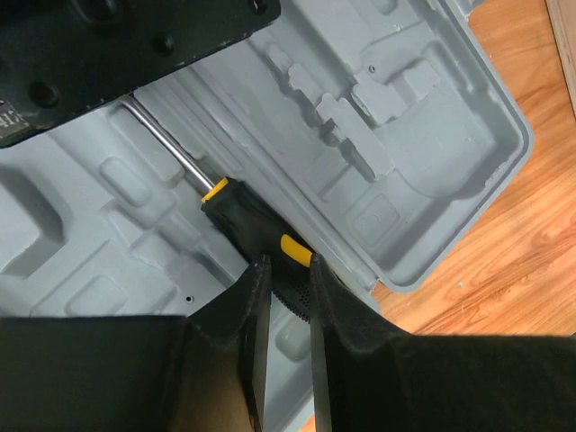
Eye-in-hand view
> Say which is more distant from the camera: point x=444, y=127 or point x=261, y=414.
Point x=444, y=127.
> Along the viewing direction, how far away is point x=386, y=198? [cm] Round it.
17 centimeters.
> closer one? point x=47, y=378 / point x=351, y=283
Point x=47, y=378.
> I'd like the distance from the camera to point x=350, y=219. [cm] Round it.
17 centimeters.
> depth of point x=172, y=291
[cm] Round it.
14 centimeters.
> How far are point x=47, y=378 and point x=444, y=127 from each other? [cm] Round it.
19 centimeters.
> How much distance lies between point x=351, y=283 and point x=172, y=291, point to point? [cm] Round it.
8 centimeters.
